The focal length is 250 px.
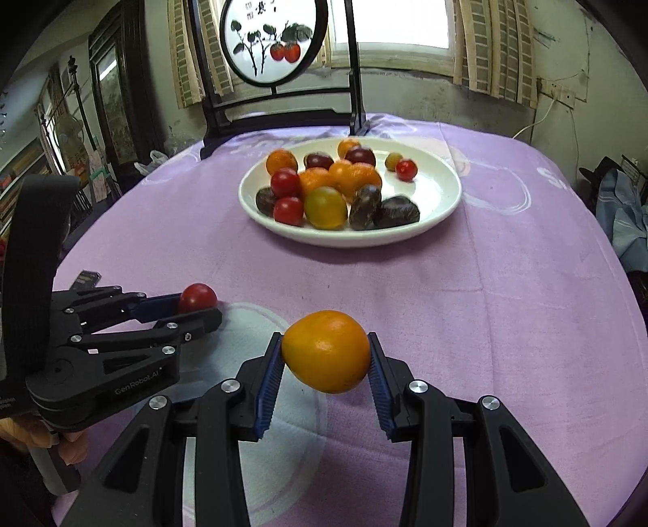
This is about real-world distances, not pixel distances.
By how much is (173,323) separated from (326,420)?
0.353 feet

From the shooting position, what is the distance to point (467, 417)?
63 mm

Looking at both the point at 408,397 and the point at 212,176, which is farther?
the point at 212,176

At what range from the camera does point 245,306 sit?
192 mm

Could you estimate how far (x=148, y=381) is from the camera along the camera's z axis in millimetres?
81

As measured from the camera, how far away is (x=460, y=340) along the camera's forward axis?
0.501 ft

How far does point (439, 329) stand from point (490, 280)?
0.239 feet

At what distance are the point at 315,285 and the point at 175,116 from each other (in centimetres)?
162.9

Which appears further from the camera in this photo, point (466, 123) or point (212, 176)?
point (466, 123)

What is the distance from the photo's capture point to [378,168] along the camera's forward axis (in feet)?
1.029

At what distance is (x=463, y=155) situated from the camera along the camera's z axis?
0.330 meters

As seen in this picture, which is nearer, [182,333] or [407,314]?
[182,333]

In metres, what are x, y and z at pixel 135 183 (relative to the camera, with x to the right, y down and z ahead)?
(-1.316, -0.643, 1.271)

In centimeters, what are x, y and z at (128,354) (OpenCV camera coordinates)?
(-9.0, 3.6, 8.3)

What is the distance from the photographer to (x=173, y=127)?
116.1cm

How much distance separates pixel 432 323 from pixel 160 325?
0.593 feet

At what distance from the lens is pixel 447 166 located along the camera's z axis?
0.262m

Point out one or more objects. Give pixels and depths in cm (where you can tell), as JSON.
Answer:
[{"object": "round painted screen", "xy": [275, 36]}, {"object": "orange-yellow fruit", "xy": [326, 350], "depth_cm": 9.5}]
